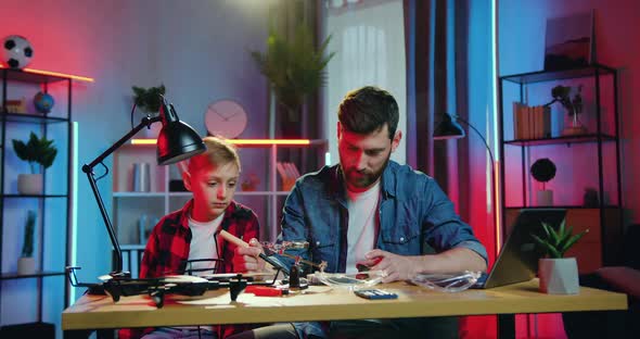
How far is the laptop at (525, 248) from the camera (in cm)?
173.5
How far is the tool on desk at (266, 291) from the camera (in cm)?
160.4
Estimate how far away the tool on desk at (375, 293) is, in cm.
153.9
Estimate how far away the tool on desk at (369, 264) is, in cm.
197.4
